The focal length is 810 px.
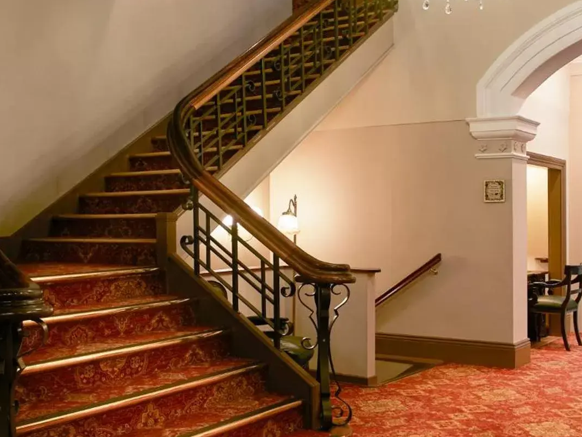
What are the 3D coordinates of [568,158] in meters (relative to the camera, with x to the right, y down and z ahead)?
(3.47, -0.75, 10.06)

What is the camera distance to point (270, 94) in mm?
7106

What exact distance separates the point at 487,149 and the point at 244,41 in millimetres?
2825

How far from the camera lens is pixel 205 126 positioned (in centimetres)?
738

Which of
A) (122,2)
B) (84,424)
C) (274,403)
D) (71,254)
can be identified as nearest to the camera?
(84,424)

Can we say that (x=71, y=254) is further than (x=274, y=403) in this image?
Yes

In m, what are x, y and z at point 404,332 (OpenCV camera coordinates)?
(1.12, 1.12, 8.03)

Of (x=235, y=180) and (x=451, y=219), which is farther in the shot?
(x=451, y=219)

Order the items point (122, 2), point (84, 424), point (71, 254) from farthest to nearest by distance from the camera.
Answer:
point (122, 2) > point (71, 254) > point (84, 424)

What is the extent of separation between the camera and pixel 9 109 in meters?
6.15

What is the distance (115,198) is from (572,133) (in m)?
6.17

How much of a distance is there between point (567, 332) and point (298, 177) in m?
3.81

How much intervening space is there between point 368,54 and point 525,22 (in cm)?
151

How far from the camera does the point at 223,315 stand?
16.8 feet

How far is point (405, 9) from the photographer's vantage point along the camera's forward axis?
314 inches

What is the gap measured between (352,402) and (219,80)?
2.65 meters

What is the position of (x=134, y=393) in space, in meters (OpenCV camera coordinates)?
(-0.79, 0.89, 4.20)

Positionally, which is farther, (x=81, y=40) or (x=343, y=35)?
(x=343, y=35)

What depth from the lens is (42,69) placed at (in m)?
6.39

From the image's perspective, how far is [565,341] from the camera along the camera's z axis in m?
8.44

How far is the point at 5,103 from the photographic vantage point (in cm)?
612

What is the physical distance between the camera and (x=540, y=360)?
25.9 ft

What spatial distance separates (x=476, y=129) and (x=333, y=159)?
1.65m
